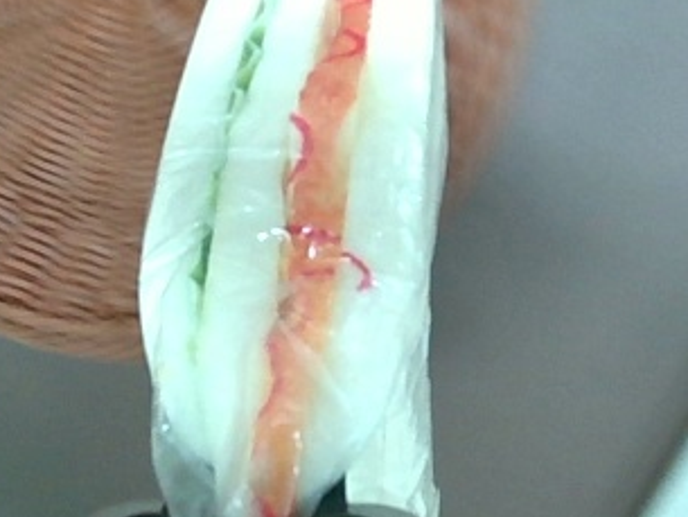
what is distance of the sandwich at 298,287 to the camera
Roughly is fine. Approx. 6 inches
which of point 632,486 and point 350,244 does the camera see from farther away Point 632,486
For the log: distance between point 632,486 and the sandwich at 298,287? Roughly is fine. Approx. 12 inches
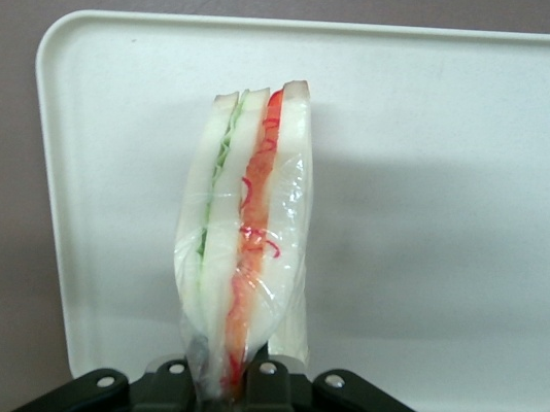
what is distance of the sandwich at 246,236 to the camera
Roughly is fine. Approx. 6 inches
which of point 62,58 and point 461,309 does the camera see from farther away Point 461,309
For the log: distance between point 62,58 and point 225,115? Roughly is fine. Approx. 5 inches
